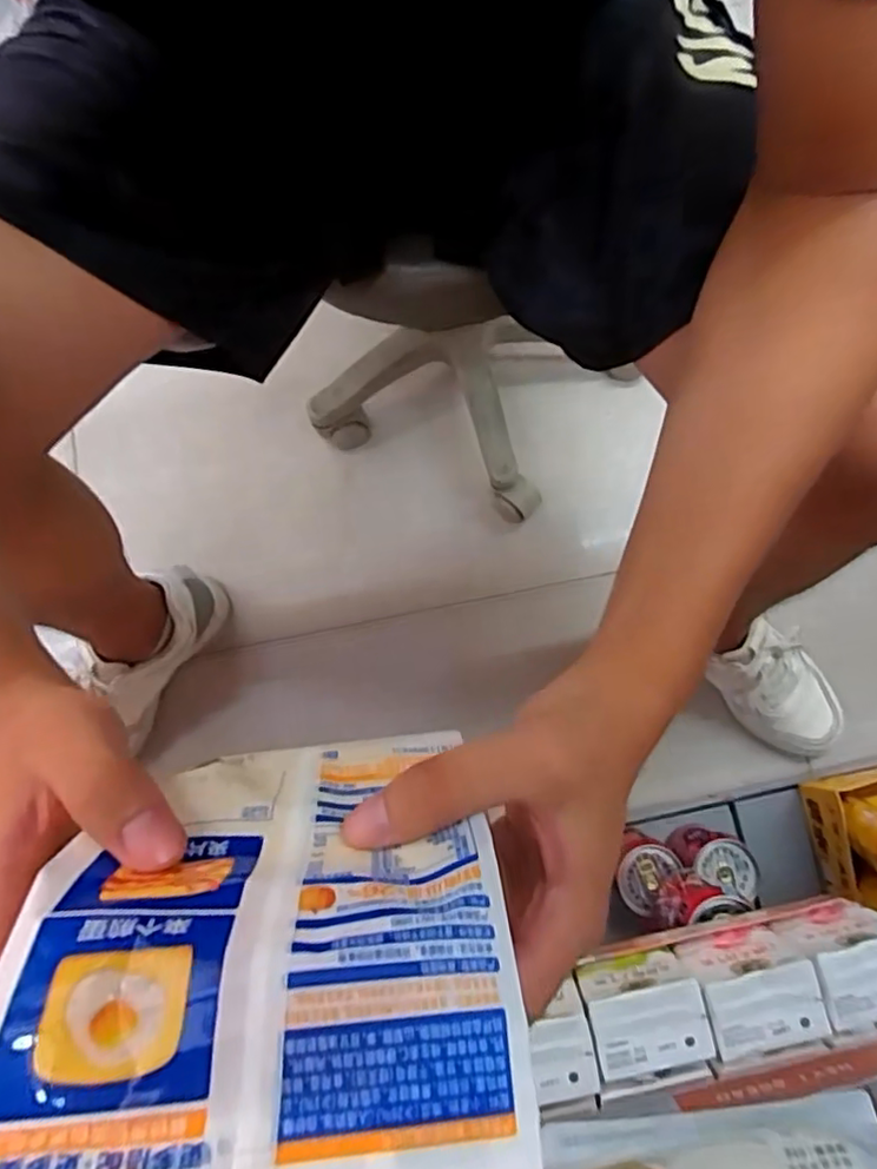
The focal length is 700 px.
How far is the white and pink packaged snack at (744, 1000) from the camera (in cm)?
42.9
